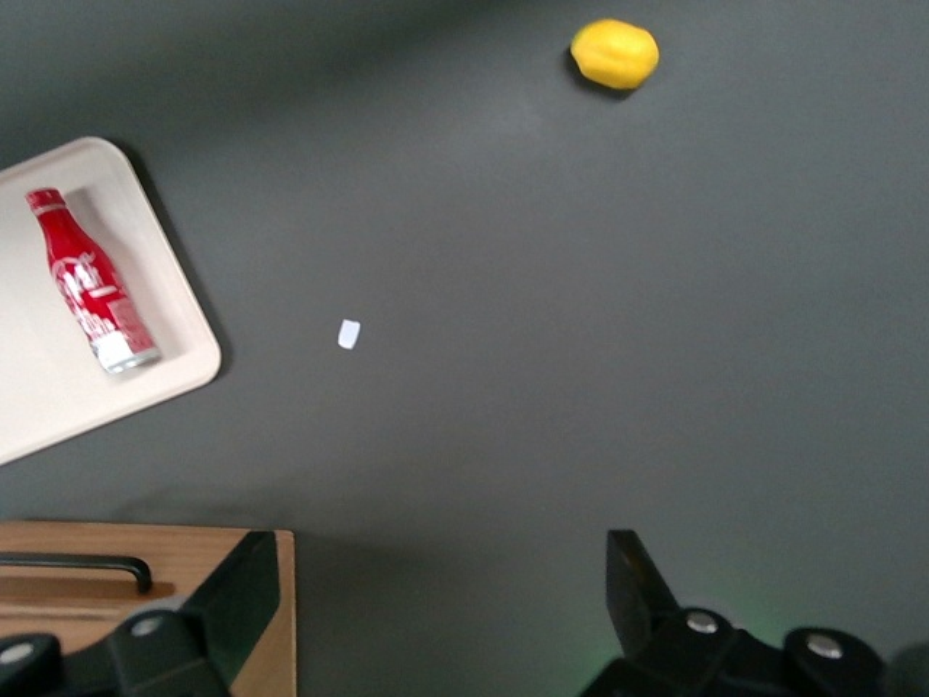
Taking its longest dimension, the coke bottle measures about 8 inches.
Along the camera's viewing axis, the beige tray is 24 inches out.
